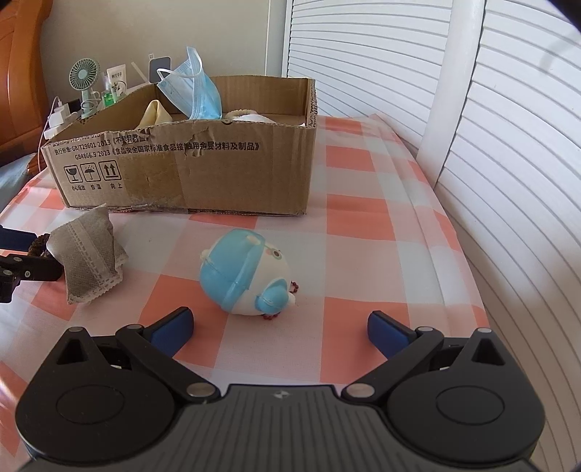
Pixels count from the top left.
1. Is the point at [358, 340] or the point at [100, 148] the nearer one?
[A] the point at [100, 148]
[B] the point at [358, 340]
B
2. Can you measure the point at [422, 273] to the point at [252, 276]?
[A] 13 centimeters
[B] 6 centimeters
[C] 3 centimeters
[D] 26 centimeters
A
3. What is the depth value of the point at [376, 189]?
[A] 35 centimeters
[B] 25 centimeters
B
4. I'm trying to figure out if the point at [252, 276] or the point at [124, 361] is closer to the camera. Which?
[A] the point at [124, 361]
[B] the point at [252, 276]
A
5. Depth estimate for the point at [422, 273], please.
[A] 18 centimeters
[B] 34 centimeters
A
6. Checking: how far is the point at [484, 350] from my camera right now?
[A] 4 centimeters
[B] 13 centimeters
[C] 26 centimeters
[D] 7 centimeters
D
7. In three-dimensional space, how far apart are the point at [484, 350] and the point at [124, 361]?
[A] 6 centimeters
[B] 12 centimeters
B
8. Kindly provide the distance between the point at [376, 189] and the point at [358, 340].
[A] 16 centimeters
[B] 11 centimeters
[C] 25 centimeters
[D] 38 centimeters
A
